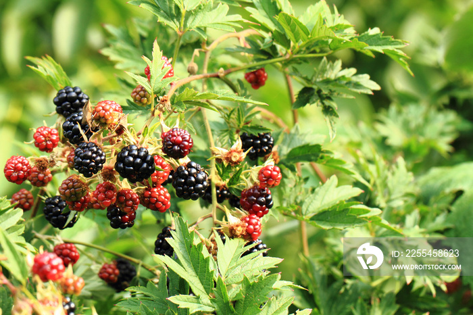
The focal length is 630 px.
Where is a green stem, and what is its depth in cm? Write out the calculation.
Position in the image: (99, 249)
Endpoints: (34, 232), (155, 268)
Apparent size = sqrt((155 - 34)^2 + (268 - 232)^2) = 126 px
Physical size: about 7.3 cm
Depth = focal length * physical size / apparent size = 630 * 7.3 / 126 = 36.5 cm
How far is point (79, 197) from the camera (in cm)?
32.1
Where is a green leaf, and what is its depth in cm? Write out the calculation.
Position in the image: (212, 95)
Endpoints: (176, 94), (267, 104)
Apparent size = sqrt((267 - 176)^2 + (104 - 94)^2) = 92 px
Physical size: about 4.7 cm
Depth = focal length * physical size / apparent size = 630 * 4.7 / 92 = 32.2 cm
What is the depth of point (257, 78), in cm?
41.4
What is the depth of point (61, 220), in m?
0.347
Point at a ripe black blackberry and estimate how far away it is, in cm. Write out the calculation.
Position in the image: (134, 163)
Endpoints: (117, 157), (154, 170)
Apparent size = sqrt((154 - 117)^2 + (170 - 157)^2) = 39 px
Physical size: about 1.9 cm
Depth = focal length * physical size / apparent size = 630 * 1.9 / 39 = 30.7 cm
